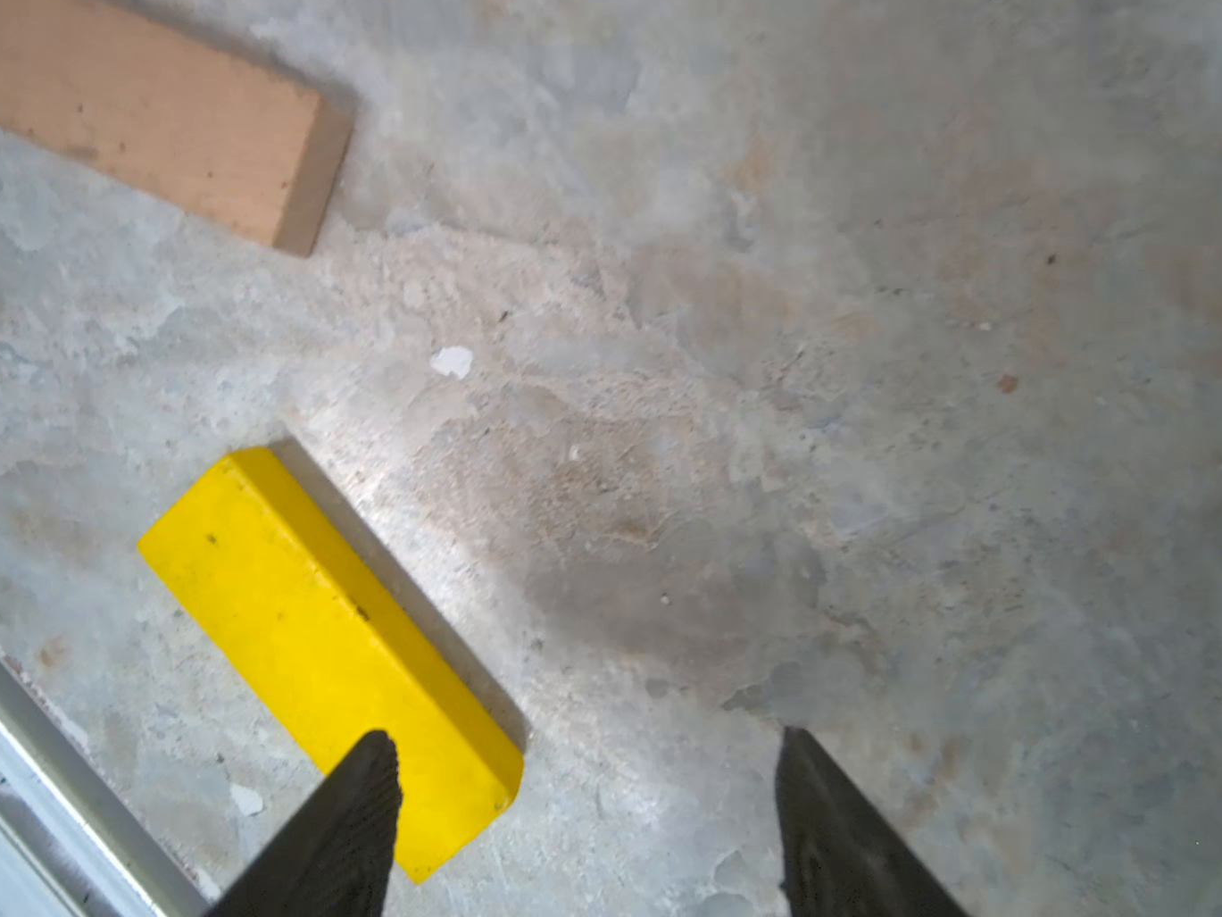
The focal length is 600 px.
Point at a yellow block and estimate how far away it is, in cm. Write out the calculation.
Location: (248, 554)
Opposite edges: (192, 487), (480, 831)
Size in the image = sqrt((480 - 192)^2 + (831 - 487)^2) = 449 px
Physical size: about 8.9 cm
Depth = focal length * physical size / size in the image = 600 * 8.9 / 449 = 11.9 cm
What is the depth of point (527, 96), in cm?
13.0
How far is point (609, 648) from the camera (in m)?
0.137
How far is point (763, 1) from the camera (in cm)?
12.5
